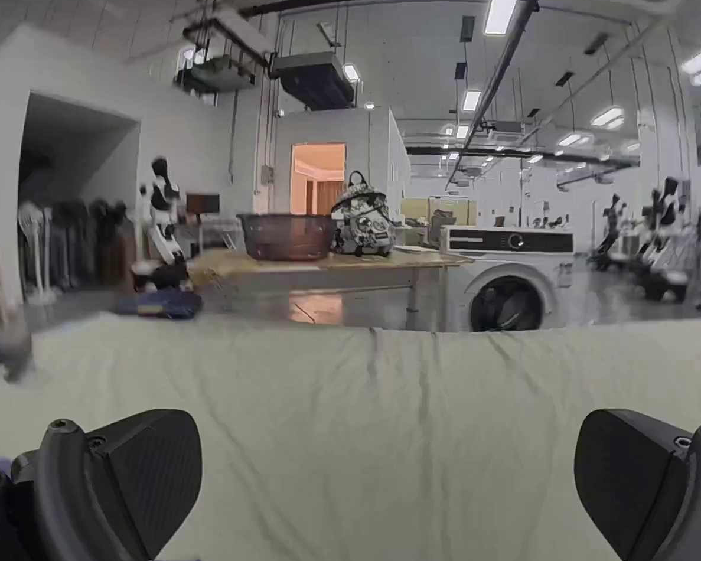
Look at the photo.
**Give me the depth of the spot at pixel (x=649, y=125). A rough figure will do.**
4.2 m

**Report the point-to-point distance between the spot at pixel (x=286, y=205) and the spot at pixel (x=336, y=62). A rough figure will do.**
3.0 m

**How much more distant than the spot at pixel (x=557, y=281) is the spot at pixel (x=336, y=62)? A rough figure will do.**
3.5 m

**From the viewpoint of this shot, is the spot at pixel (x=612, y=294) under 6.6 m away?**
Yes

